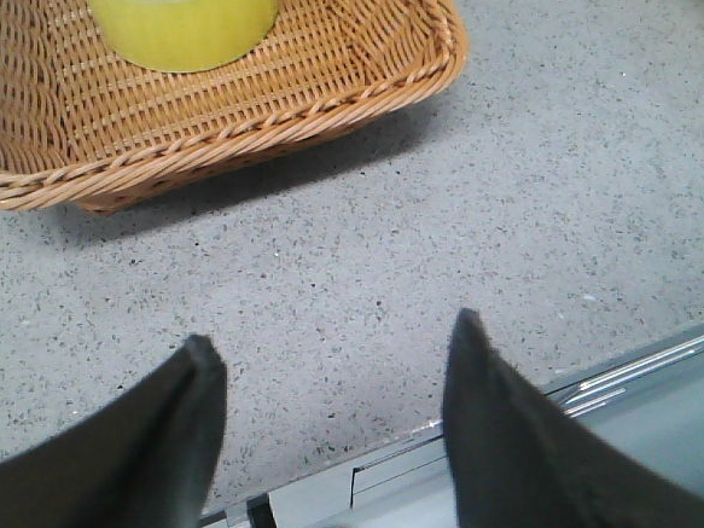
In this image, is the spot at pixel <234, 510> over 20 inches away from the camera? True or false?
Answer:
False
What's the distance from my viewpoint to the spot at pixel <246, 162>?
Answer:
12.7 inches
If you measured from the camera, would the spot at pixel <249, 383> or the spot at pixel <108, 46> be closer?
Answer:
The spot at pixel <249, 383>
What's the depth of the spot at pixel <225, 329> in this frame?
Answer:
11.5 inches
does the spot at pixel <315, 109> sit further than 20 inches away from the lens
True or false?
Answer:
False
